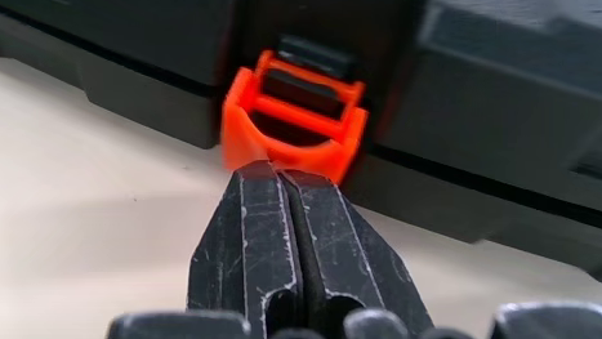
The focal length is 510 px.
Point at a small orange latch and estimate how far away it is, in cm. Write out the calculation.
Location: (245, 143)
Edge pixels: (223, 107), (364, 124)
Apparent size = √((364 − 223)² + (124 − 107)²) = 142 px
True size ≈ 2.7 cm
Depth = focal length × true size / apparent size = 510 × 2.7 / 142 = 9.7 cm
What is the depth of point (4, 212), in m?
0.120
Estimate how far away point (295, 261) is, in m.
0.065
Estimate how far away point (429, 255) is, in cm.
12.4
